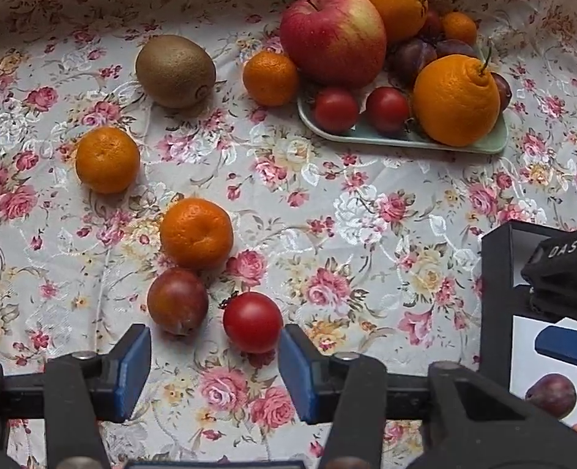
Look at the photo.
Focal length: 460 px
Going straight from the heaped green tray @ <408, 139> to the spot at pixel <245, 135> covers 5.0 inches.
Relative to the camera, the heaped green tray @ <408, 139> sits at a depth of 13.6 inches.
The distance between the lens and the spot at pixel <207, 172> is 12.1 inches.
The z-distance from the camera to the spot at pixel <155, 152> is 12.0 inches.
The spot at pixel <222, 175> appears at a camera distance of 12.1 inches.
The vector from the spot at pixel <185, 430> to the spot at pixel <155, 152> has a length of 7.4 inches.
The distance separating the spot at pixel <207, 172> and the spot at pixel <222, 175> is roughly 0.4 inches.
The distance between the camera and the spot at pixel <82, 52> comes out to 12.8 inches.
